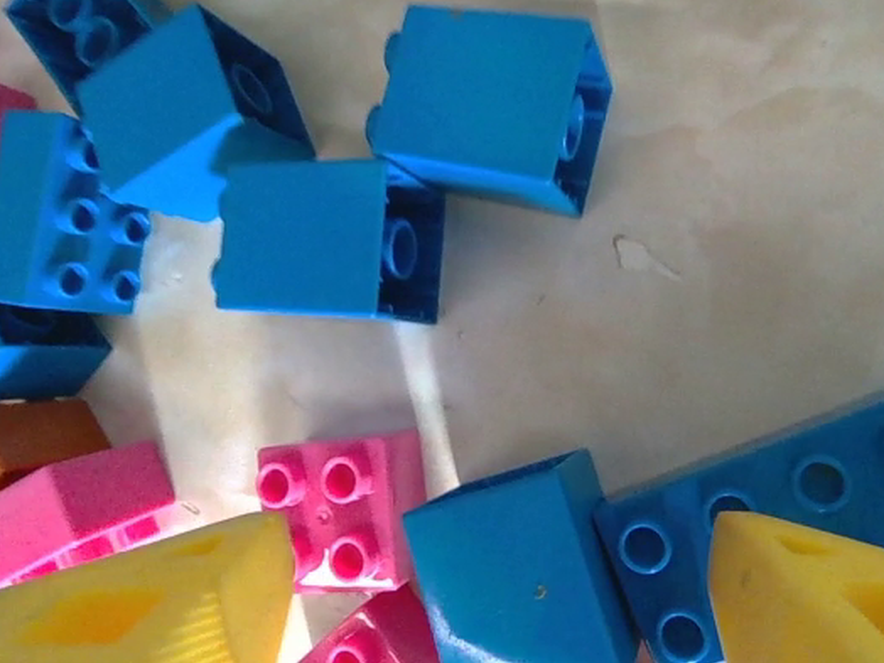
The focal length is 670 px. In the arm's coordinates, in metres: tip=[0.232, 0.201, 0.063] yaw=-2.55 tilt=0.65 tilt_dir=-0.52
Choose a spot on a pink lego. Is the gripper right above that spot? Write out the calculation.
Pink lego: at (346, 491)
Spot straight below the gripper: (543, 515)
Gap right in the image ≈ -0.045 m
Gap up in the image ≈ 0.000 m
Image right, in the arm's axes = (cos(yaw), sin(yaw)) = (cos(-2.55), sin(-2.55)) = (-0.830, -0.558)
Image up, in the arm's axes = (-sin(yaw), cos(yaw)) = (0.558, -0.830)
Move = gap right × image right + gap up × image up = -0.045 × (-0.830, -0.558) + 0.000 × (0.558, -0.830) = (0.037, 0.025) m
Goal = tip + move = (0.232, 0.201) + (0.037, 0.025) = (0.269, 0.226) m
Length of the move = √(0.037² + 0.025²) = 0.045 m
Lined up (within 0.02 m)? 0.045 ≥ 0.02, so no
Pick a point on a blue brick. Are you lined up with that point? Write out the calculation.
Blue brick: at (495, 102)
Spot straight below the gripper: (543, 515)
Gap right in the image ≈ -0.008 m
Gap up in the image ≈ 0.075 m
Image right, in the arm's axes = (cos(yaw), sin(yaw)) = (cos(-2.55), sin(-2.55)) = (-0.830, -0.558)
Image up, in the arm's axes = (-sin(yaw), cos(yaw)) = (0.558, -0.830)
Move = gap right × image right + gap up × image up = -0.008 × (-0.830, -0.558) + 0.075 × (0.558, -0.830) = (0.048, -0.058) m
Goal = tip + move = (0.232, 0.201) + (0.048, -0.058) = (0.280, 0.143) m
Length of the move = √(0.048² + (-0.058)²) = 0.075 m
Lined up (within 0.02 m)? 0.075 ≥ 0.02, so no
